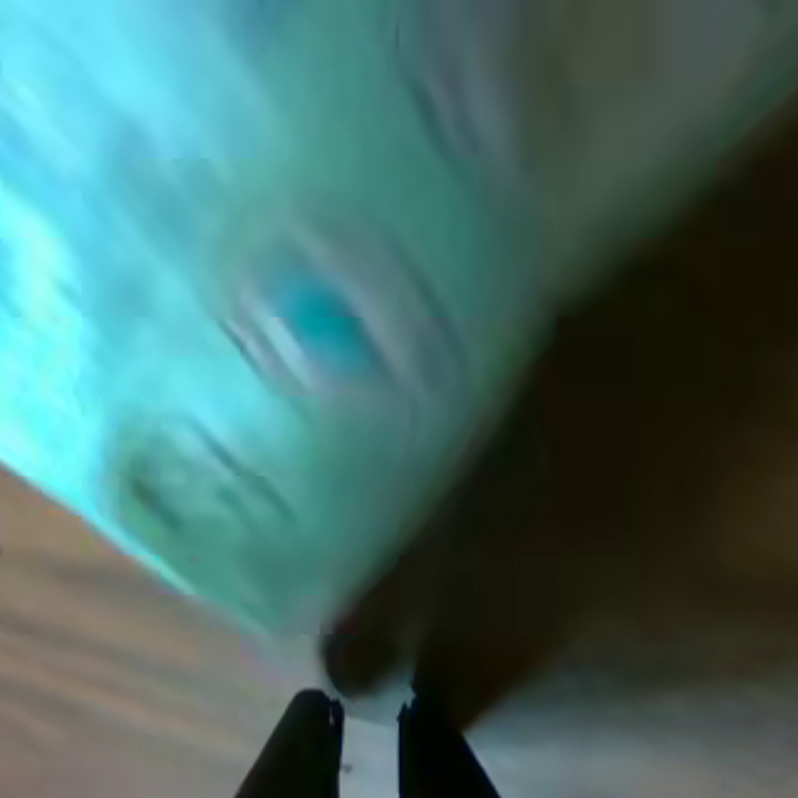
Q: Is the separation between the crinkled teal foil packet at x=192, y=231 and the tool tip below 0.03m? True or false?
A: False
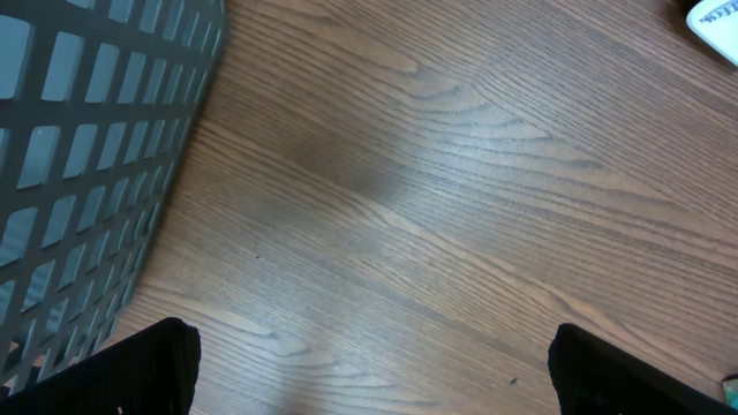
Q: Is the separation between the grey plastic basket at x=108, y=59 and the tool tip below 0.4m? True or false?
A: True
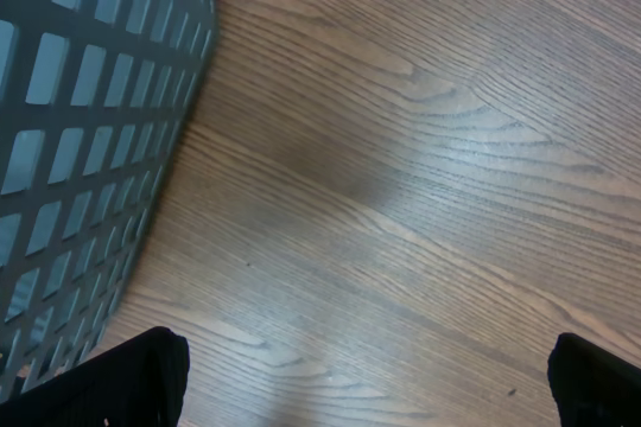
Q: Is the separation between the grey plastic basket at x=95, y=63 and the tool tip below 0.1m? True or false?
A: False
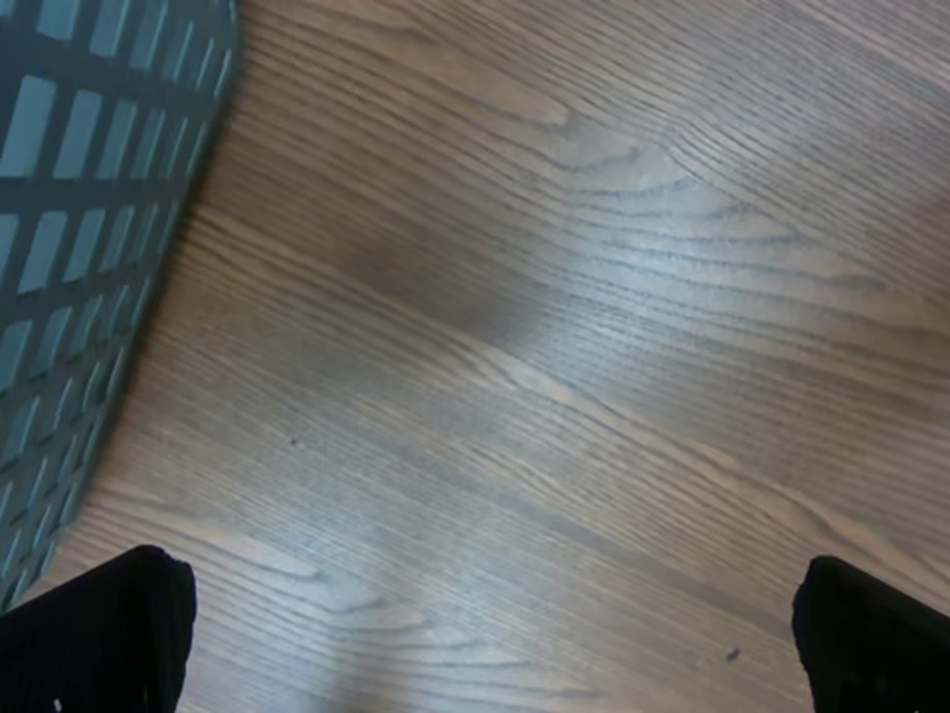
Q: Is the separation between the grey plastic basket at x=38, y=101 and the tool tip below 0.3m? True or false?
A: True
